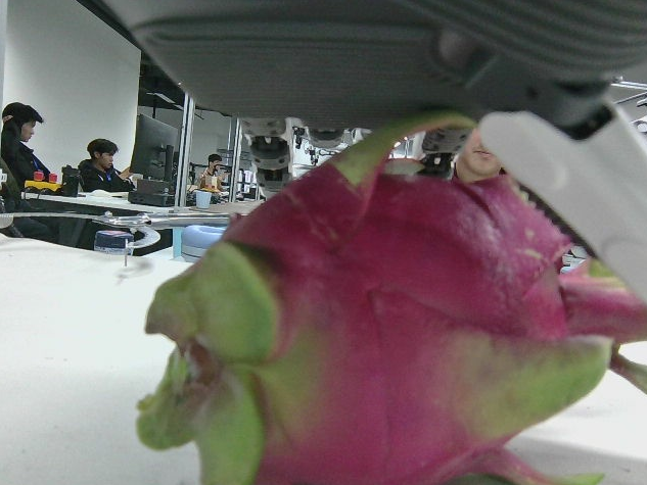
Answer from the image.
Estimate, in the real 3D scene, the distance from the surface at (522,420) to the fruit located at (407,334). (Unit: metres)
Between the surface at (522,420) and the fruit located at (407,334), the distance is 0.03 m.
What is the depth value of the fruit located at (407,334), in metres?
The distance from the camera to the fruit located at (407,334) is 0.10 m.
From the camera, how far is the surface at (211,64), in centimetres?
The estimated depth of the surface at (211,64) from the camera is 8 cm.
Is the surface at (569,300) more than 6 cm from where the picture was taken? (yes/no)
Yes
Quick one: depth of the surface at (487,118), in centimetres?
The camera sees the surface at (487,118) at a depth of 8 cm.
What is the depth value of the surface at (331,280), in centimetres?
In this image, the depth of the surface at (331,280) is roughly 10 cm.
